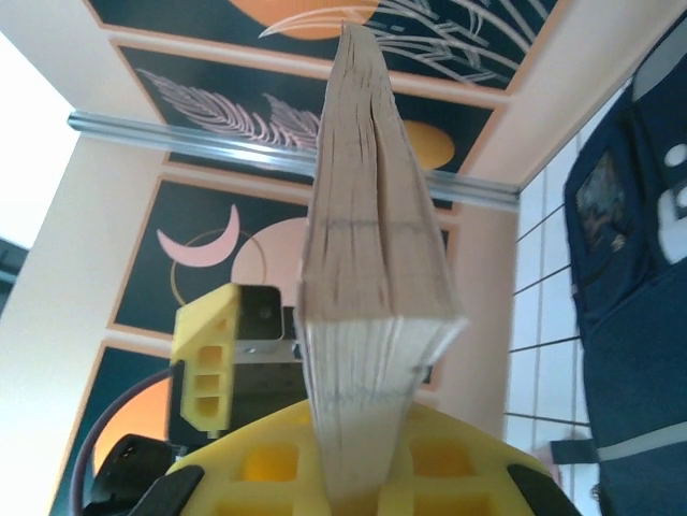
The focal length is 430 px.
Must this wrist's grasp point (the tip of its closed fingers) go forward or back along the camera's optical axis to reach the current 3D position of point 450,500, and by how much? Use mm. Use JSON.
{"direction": "back", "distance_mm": 35}

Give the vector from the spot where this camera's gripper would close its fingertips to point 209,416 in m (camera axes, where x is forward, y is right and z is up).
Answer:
(0.092, -0.060, -0.033)

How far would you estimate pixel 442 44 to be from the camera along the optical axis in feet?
1.830

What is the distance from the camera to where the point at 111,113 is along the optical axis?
2.831 ft

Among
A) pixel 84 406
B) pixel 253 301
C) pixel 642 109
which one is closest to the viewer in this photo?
pixel 253 301

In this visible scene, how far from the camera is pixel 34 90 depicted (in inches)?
33.06

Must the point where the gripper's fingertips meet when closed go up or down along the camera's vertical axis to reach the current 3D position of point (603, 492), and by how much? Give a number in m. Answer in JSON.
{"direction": "down", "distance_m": 0.148}

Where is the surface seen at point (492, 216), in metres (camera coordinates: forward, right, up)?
(0.869, 0.306, 0.094)

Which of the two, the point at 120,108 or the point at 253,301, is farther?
the point at 120,108

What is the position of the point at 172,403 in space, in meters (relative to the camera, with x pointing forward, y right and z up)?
(0.178, -0.072, -0.059)

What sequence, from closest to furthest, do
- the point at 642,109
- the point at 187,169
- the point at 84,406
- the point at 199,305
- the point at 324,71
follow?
the point at 199,305 < the point at 642,109 < the point at 324,71 < the point at 84,406 < the point at 187,169

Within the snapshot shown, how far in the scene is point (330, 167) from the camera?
68 millimetres

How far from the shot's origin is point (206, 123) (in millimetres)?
837

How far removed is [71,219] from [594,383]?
929mm

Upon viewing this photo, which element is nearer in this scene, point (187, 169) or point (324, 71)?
point (324, 71)

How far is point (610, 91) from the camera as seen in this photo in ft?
1.778

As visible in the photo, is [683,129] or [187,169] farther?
[187,169]

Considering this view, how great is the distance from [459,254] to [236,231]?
44.9 centimetres

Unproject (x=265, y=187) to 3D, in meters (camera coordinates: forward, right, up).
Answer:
(0.881, -0.161, 0.155)

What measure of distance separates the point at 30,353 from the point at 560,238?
0.934 m

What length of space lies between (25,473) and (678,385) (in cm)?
93.0

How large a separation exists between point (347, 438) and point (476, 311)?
2.592 ft

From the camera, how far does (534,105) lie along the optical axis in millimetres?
627

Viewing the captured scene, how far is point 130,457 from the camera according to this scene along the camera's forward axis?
261 millimetres

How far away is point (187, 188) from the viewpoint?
2.868 feet

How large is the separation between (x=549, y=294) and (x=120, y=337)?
0.746 m

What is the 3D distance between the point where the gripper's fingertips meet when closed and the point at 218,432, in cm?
11.7
